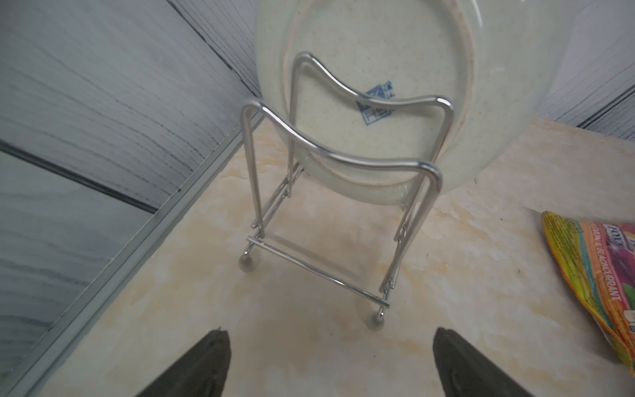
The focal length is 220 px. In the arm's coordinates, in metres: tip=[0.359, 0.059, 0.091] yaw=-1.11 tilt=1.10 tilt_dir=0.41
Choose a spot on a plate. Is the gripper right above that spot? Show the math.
Plate: pixel (361, 68)
Spot straight below the gripper: (315, 354)
Offset right in the picture ~ 0.014 m
Offset up in the picture ~ 0.106 m
Picture right, in the arm's axes = (cos(yaw), sin(yaw)) = (cos(-1.11), sin(-1.11)) = (0.445, -0.896)
Picture up, in the arm's axes = (-sin(yaw), cos(yaw)) = (0.896, 0.445)
Move = offset right * picture right + offset up * picture up = 0.014 * (0.445, -0.896) + 0.106 * (0.896, 0.445) = (0.101, 0.035) m
Goal = tip + move = (0.359, 0.059) + (0.101, 0.035) = (0.460, 0.094) m
Distance to move = sqrt(0.101**2 + 0.035**2) = 0.107 m
Lined up (within 0.02 m)? 0.107 >= 0.02, so no
